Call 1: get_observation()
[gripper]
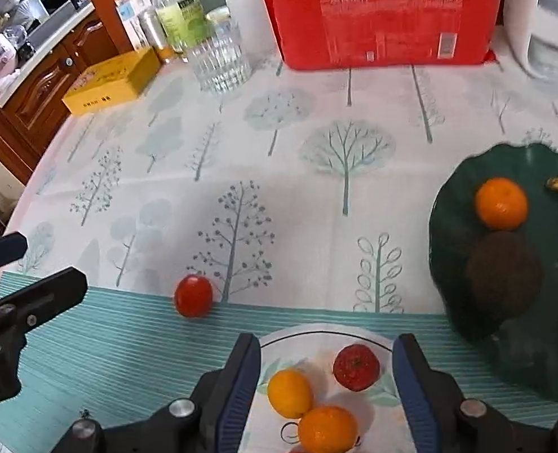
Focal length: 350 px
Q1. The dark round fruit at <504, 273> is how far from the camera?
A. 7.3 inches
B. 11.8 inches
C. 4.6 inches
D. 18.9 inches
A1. A.

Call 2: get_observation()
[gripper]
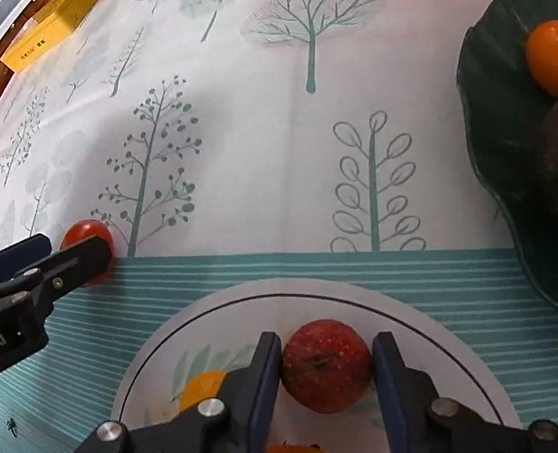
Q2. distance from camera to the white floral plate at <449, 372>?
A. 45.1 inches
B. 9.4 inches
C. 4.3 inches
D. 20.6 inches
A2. C.

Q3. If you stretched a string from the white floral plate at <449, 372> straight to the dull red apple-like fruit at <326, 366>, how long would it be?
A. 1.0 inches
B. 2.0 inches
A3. B.

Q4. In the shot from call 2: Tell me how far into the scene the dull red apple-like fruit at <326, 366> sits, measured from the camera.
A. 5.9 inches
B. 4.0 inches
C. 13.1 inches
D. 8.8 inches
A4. B.

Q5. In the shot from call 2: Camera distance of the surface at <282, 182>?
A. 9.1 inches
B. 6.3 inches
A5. B.

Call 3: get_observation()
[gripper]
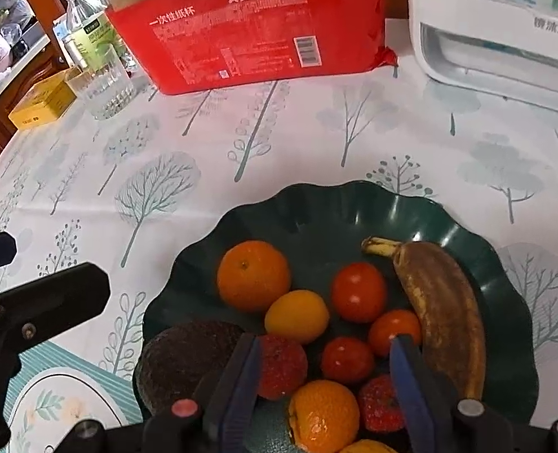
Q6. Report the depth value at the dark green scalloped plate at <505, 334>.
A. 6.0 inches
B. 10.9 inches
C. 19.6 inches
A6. A.

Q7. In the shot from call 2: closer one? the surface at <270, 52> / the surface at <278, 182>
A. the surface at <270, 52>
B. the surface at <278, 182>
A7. B.

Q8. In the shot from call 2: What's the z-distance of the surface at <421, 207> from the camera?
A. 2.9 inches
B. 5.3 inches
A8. B.

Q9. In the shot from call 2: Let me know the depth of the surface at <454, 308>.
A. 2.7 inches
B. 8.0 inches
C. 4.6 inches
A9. C.

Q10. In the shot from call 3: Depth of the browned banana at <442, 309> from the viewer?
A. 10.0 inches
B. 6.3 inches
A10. B.

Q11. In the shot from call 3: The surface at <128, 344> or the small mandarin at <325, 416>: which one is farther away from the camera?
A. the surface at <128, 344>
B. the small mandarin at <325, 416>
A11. A.

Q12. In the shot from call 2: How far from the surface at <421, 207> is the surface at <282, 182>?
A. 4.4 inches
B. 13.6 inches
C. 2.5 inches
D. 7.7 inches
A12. C.

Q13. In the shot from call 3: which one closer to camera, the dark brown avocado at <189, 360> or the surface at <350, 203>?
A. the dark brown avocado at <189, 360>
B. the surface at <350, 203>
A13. A.

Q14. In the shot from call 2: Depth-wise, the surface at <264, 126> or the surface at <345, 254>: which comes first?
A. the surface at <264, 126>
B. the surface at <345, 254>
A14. B.

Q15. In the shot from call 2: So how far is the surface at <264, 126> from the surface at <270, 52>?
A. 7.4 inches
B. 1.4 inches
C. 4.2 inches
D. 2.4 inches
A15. D.

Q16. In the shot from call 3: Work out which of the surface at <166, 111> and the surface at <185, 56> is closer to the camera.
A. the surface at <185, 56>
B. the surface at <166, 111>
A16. A.

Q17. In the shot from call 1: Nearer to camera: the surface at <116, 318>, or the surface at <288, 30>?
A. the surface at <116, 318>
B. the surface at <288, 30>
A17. A.

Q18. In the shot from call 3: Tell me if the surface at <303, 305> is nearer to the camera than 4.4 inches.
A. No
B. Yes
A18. A.

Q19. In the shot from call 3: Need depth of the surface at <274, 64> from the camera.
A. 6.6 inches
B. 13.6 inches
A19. B.

